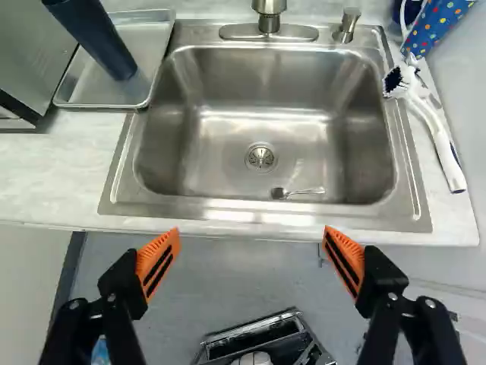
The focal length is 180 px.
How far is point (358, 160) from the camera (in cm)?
46.8
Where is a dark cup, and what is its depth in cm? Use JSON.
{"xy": [98, 37], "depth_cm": 33.4}
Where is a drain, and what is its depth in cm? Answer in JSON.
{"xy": [261, 157], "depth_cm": 60.6}
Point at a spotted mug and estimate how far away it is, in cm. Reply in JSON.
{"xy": [446, 23], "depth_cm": 34.5}
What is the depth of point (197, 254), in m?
1.097
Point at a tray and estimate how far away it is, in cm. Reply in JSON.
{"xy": [149, 46], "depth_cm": 45.8}
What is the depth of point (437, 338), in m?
0.081
